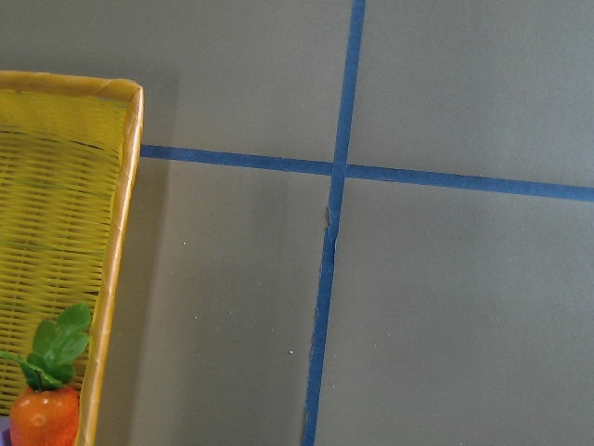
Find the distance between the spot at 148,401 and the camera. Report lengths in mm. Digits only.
330
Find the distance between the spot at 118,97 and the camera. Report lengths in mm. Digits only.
284
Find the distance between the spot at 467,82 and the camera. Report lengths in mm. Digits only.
326
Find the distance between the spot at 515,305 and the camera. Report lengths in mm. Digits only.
313
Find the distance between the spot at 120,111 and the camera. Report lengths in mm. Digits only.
294
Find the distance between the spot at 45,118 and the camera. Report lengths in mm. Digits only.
320
